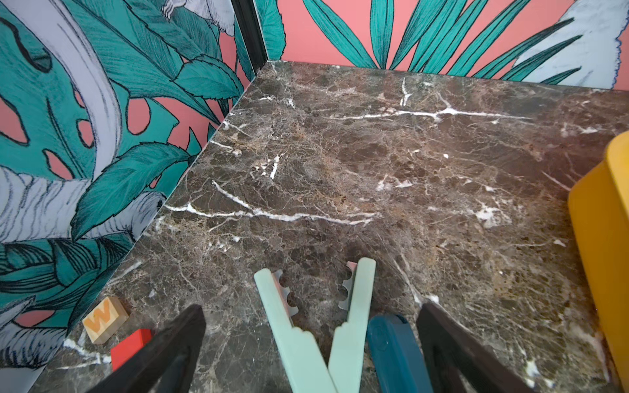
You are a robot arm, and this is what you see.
fingertip-to-mint V-shaped pliers at 306,343 lateral offset = 0.2 centimetres to the left
forward distance from the fingertips along the gripper's pointing direction to the mint V-shaped pliers at 306,343 = 4.8 centimetres
